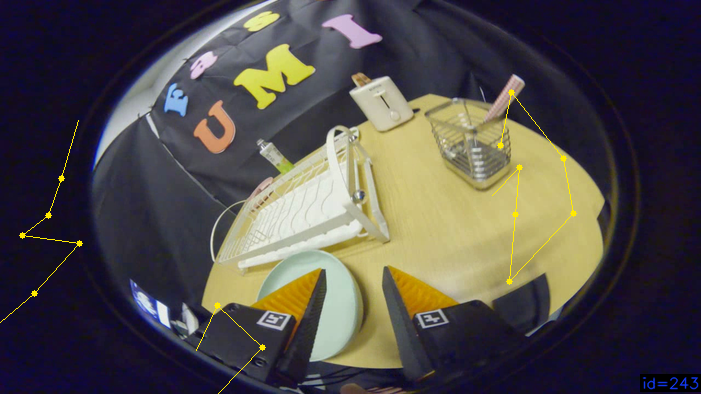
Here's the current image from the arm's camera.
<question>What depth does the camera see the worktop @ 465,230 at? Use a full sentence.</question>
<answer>Along the camera's viewing axis, the worktop @ 465,230 is 0.169 m out.</answer>
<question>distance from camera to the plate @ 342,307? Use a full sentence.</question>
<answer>The plate @ 342,307 is at a depth of 0.171 m.</answer>
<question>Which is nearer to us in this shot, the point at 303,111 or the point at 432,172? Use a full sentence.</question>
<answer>Between the point at 303,111 and the point at 432,172, the one more in the foreground is the point at 432,172.</answer>
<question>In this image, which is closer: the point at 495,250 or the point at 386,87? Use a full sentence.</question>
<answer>Measured from the camera, the closer of the point at 495,250 and the point at 386,87 is the point at 495,250.</answer>
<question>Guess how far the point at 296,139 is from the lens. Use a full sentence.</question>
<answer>The camera sees the point at 296,139 at a depth of 0.785 m.</answer>
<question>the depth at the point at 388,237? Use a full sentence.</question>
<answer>The camera is separated from the point at 388,237 by 0.222 m.</answer>
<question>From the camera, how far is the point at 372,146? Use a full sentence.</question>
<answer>The distance from the camera to the point at 372,146 is 0.486 m.</answer>
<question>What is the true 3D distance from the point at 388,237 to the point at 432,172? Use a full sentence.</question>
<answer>Taking depth into account, the point at 388,237 and the point at 432,172 are 0.148 m apart.</answer>
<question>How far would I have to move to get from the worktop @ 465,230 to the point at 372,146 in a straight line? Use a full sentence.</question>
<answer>In the real scene, the worktop @ 465,230 and the point at 372,146 are separated by 0.392 m, point to point.</answer>
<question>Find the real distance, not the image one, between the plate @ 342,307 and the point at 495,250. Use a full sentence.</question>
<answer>The vector from the plate @ 342,307 to the point at 495,250 has a length of 0.183 m.</answer>
